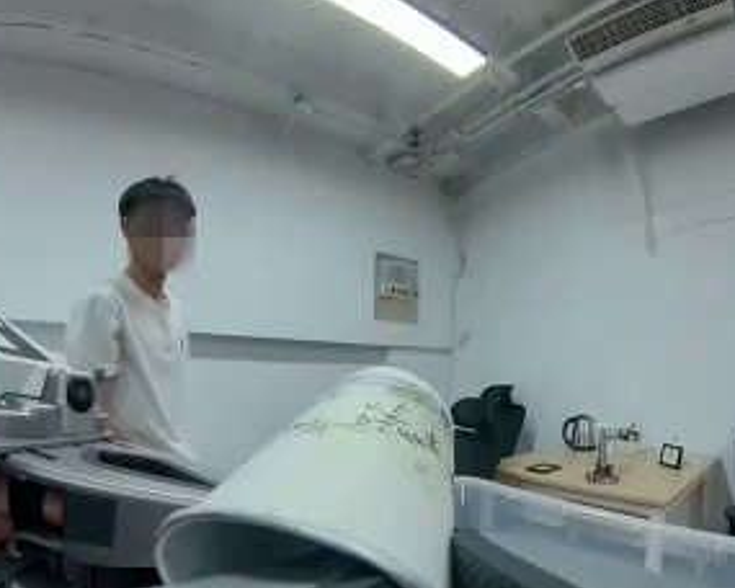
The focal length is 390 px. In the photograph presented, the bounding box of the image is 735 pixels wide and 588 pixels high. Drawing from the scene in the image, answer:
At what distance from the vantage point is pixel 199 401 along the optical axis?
7.516 feet

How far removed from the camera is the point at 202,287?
7.759ft

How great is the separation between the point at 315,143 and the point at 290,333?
4.656 feet

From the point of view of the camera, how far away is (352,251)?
116.81 inches

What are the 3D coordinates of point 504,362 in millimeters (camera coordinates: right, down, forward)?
(1080, 545, 2949)

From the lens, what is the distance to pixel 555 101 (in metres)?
2.50

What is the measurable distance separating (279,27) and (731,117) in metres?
2.84

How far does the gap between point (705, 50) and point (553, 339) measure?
6.784 ft

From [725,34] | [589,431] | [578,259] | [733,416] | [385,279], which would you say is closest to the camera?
[725,34]

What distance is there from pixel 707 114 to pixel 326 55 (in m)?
2.52

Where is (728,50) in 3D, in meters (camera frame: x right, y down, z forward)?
(1.733, -1.322, 1.302)

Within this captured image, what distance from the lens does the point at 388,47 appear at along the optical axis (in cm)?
234.4

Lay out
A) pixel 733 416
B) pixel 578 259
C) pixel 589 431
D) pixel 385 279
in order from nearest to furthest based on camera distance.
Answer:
pixel 733 416, pixel 589 431, pixel 578 259, pixel 385 279

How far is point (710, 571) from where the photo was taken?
229 mm

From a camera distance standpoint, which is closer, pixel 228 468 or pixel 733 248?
pixel 733 248

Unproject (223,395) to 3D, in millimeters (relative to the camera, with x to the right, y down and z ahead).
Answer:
(-902, 609, 2369)

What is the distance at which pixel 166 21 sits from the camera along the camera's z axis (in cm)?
203.3

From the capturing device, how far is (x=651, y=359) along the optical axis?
1962 mm

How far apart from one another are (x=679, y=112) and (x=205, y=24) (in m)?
3.06

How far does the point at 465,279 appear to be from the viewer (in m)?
3.48

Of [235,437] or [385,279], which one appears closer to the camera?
[235,437]

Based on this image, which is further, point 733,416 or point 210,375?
point 210,375

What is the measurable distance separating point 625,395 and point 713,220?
1240mm
